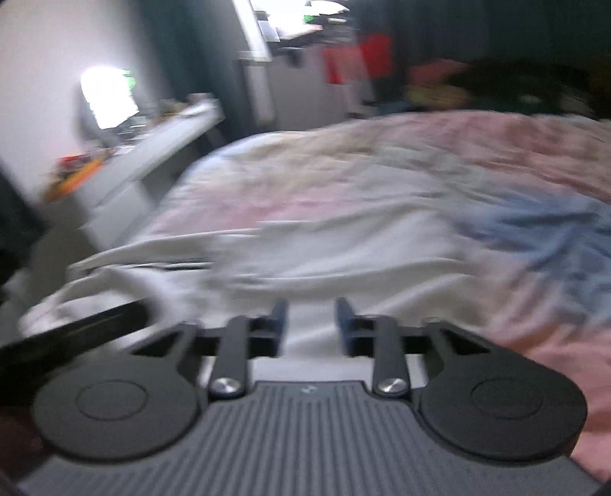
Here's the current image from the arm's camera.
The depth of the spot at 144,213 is 1.205 meters.
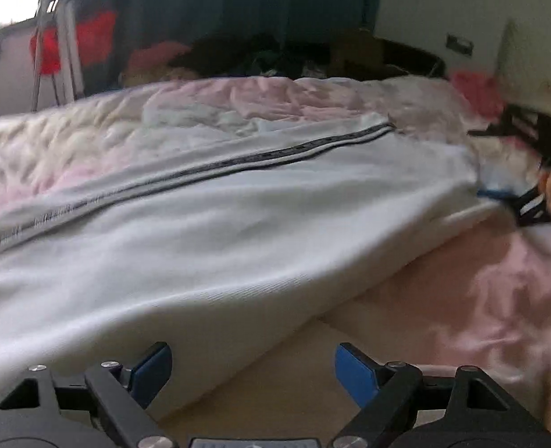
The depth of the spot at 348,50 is 1.543 meters.
